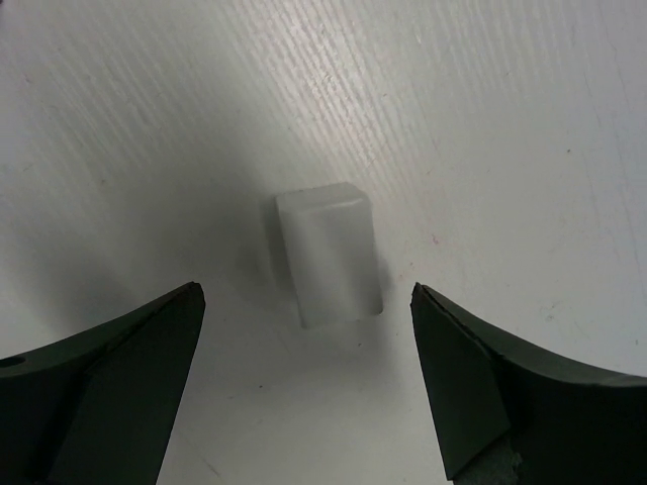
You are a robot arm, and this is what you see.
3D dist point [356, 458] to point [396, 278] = 3.9 inches.
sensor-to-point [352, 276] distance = 5.4 inches.
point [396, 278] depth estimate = 6.8 inches.
